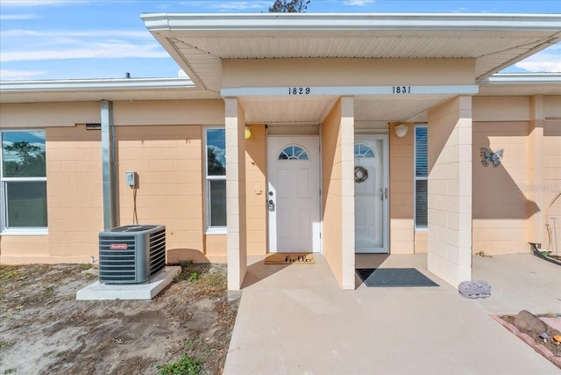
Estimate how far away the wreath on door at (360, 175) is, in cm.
464.5
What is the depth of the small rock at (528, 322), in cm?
238.7
